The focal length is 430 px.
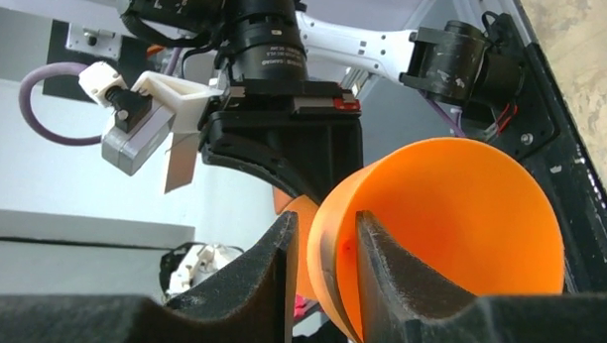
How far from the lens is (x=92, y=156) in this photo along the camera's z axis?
2.626m

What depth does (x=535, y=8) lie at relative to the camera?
0.512m

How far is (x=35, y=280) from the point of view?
2.542 metres

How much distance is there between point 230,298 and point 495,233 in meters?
0.100

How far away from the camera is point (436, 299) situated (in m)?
0.071

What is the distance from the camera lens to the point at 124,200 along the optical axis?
256.9cm

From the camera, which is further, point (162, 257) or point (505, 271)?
point (162, 257)

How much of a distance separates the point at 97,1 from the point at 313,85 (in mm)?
593

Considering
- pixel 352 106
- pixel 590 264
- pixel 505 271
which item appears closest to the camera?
pixel 505 271

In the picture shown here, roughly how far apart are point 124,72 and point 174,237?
1708 mm

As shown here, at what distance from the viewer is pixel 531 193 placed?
5.30 inches

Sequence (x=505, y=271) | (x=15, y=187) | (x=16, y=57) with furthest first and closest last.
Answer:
(x=16, y=57), (x=15, y=187), (x=505, y=271)

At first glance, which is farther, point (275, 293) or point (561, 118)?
point (561, 118)

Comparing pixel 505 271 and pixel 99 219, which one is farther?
pixel 99 219

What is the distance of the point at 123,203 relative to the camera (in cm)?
255.9

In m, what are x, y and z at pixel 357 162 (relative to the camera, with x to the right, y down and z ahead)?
(0.038, -0.007, 0.302)

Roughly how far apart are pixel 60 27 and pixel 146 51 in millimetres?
204

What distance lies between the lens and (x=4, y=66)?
275.3cm

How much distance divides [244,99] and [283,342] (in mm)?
180

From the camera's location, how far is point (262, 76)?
27.7 centimetres

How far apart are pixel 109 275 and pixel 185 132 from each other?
2701mm

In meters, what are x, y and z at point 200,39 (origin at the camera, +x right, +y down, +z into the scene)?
(-0.072, -0.094, 0.310)

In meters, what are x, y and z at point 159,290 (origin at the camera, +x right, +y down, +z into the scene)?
(-0.885, 0.737, 2.713)
